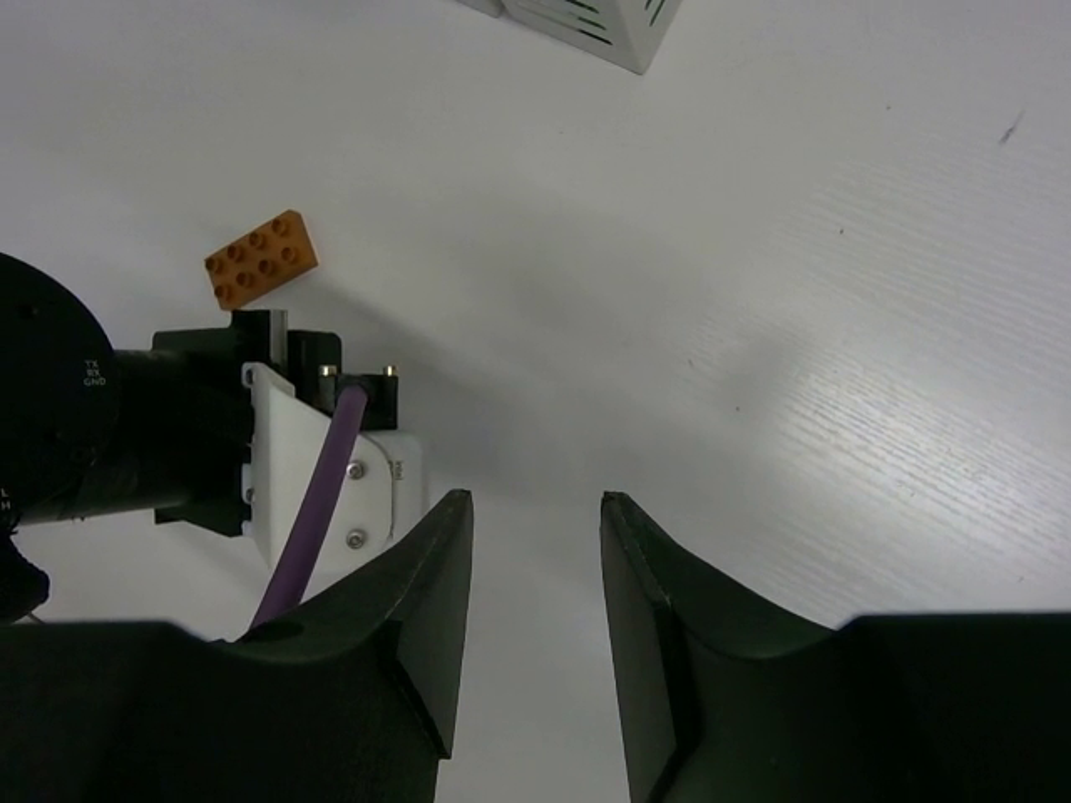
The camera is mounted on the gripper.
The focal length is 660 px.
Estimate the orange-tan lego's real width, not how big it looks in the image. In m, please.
0.033 m.

